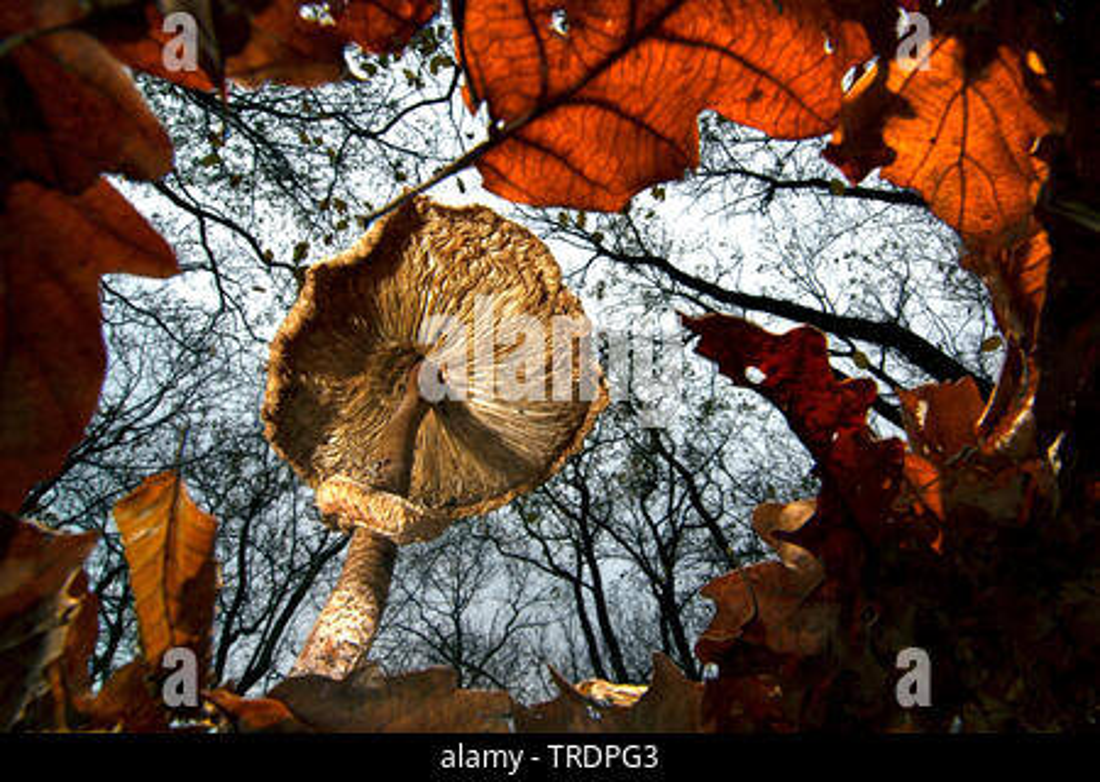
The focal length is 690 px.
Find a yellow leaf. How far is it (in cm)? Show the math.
Pixel: (169, 565)
Edge pixels: (157, 475), (201, 668)
Apparent size = √((201 − 157)² + (668 − 475)²) = 198 px
True size ≈ 6.3 cm
Depth = focal length × true size / apparent size = 690 × 6.3 / 198 = 22.0 cm
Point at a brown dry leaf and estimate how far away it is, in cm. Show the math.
Pixel: (394, 702)
Edge pixels: (270, 697), (512, 707)
Apparent size = √((512 − 270)² + (707 − 697)²) = 242 px
True size ≈ 7.7 cm
Depth = focal length × true size / apparent size = 690 × 7.7 / 242 = 22.0 cm
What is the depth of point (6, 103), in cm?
18.2
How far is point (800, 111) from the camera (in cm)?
23.7
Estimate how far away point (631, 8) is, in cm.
22.5
